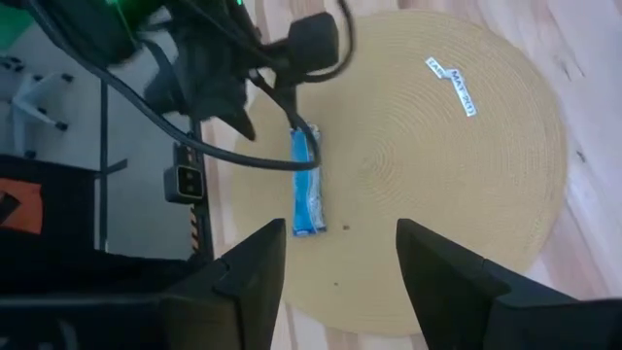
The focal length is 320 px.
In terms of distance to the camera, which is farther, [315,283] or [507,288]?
[315,283]

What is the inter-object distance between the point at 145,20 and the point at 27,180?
6.243 ft

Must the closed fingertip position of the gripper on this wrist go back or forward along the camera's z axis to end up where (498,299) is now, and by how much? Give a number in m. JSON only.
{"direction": "back", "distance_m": 0.051}

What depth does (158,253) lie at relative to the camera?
1.574m

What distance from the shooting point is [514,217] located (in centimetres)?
29.1

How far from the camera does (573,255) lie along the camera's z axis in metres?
0.269

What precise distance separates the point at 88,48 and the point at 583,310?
25.0cm

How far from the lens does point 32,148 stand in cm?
231.1

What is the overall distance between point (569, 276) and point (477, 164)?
121 mm

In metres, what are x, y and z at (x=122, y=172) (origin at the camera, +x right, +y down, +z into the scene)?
(-1.100, -0.030, 1.814)

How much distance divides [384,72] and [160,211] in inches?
61.09

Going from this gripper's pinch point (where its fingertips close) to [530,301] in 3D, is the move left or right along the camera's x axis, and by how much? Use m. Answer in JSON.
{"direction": "right", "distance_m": 0.028}

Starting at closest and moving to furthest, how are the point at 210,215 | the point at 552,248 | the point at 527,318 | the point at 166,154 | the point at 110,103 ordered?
the point at 527,318
the point at 552,248
the point at 210,215
the point at 166,154
the point at 110,103

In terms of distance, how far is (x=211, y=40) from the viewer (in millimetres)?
239

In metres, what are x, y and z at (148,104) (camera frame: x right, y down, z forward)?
(-0.151, -0.067, 0.287)

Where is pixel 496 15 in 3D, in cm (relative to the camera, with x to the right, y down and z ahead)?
(19.5, -17.3, 33.4)

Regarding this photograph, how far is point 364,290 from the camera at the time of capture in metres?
0.334

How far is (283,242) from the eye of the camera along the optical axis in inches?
3.74

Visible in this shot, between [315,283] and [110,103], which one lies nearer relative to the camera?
[315,283]

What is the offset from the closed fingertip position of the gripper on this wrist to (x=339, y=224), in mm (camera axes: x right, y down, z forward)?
(19, 34, 250)

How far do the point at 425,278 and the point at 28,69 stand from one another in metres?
3.547

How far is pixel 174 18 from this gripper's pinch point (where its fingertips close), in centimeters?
22.1

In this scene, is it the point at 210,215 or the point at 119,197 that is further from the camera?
the point at 119,197

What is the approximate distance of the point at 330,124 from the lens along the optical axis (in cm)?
38.8

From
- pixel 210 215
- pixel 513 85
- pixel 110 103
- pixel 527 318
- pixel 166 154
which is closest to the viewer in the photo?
pixel 527 318

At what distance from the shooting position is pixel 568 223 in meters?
0.275

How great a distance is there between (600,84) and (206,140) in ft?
1.516
